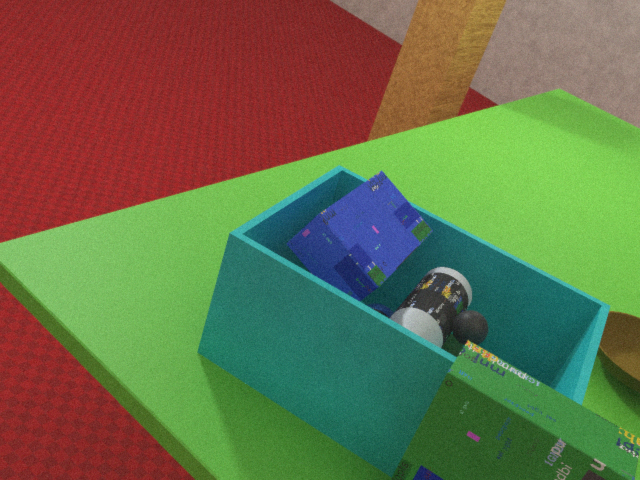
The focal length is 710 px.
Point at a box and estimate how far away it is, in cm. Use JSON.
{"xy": [361, 237], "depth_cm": 77.2}
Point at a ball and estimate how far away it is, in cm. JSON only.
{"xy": [470, 327], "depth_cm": 76.6}
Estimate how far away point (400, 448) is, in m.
0.729
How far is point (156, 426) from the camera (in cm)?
72.8
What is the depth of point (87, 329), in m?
0.798
